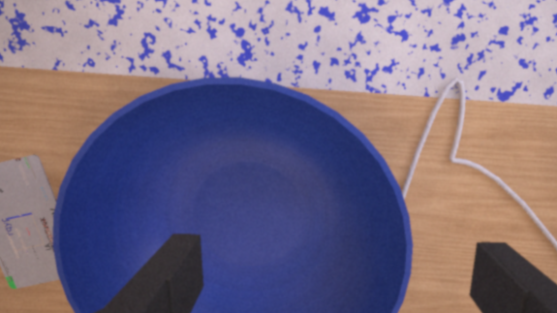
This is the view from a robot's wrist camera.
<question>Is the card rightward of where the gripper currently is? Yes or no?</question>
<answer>no</answer>
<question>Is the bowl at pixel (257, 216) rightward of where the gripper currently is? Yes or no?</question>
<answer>no</answer>
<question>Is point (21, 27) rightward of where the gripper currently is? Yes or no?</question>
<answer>no</answer>
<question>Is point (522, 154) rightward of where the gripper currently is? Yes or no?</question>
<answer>yes</answer>
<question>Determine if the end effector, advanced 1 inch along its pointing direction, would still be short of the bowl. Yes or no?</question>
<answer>yes</answer>
